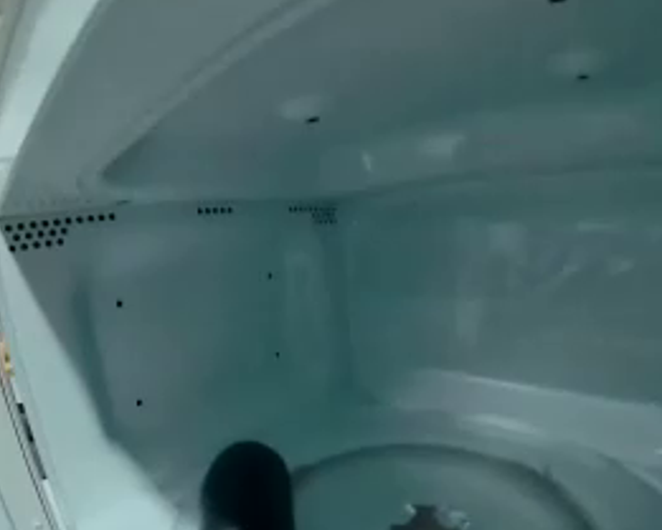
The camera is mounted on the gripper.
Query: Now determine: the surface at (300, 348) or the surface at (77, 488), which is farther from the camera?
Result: surface at (300, 348)
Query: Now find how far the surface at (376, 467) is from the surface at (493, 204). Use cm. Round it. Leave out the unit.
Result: 19
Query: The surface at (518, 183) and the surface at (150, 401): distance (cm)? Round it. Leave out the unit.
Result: 28
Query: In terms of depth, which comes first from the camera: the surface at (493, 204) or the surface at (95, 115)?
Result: surface at (95, 115)
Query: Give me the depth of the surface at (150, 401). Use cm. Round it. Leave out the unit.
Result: 20
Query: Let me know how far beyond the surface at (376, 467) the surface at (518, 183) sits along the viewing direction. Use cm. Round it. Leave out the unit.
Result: 5
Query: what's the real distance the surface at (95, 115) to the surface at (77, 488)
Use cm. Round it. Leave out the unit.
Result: 19
